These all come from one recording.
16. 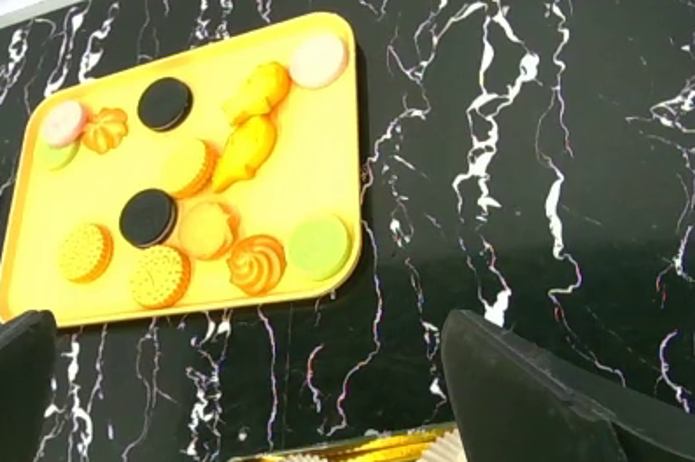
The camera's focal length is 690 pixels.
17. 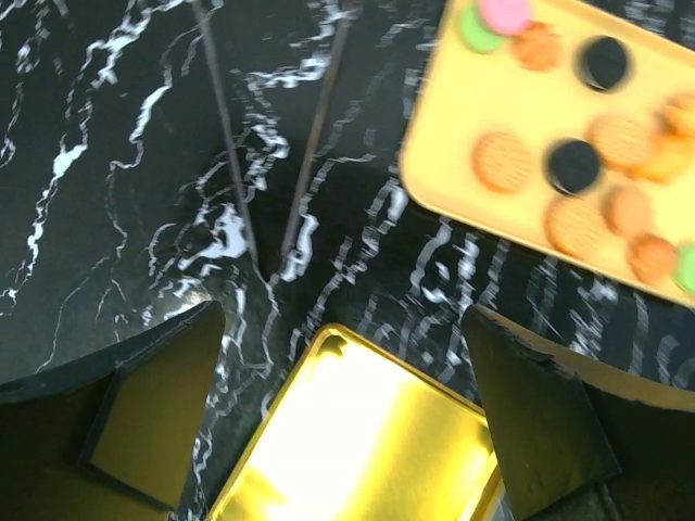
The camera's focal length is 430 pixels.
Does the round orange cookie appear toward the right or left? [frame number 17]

right

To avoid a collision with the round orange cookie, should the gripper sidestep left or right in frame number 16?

right

